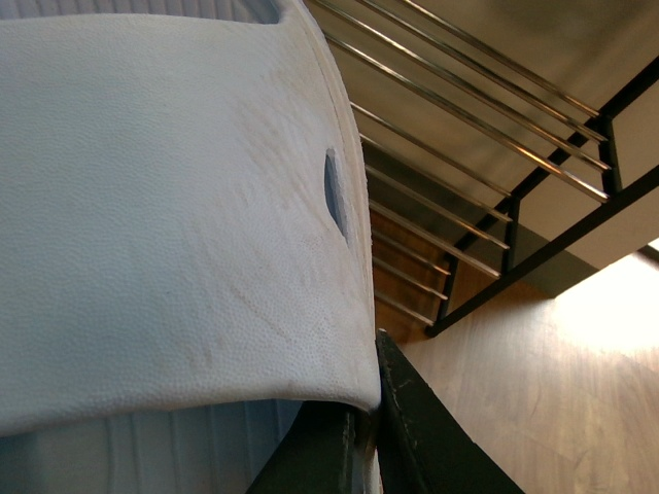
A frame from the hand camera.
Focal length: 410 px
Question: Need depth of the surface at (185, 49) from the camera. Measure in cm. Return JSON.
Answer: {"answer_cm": 7.7}

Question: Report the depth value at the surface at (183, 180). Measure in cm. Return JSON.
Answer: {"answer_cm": 6.3}

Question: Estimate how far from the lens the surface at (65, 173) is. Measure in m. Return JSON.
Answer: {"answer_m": 0.062}

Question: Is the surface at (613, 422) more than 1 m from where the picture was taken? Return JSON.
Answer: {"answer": false}

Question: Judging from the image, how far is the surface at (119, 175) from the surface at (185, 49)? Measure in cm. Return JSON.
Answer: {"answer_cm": 3.0}

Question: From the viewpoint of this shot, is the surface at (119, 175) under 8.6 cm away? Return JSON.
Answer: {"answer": true}

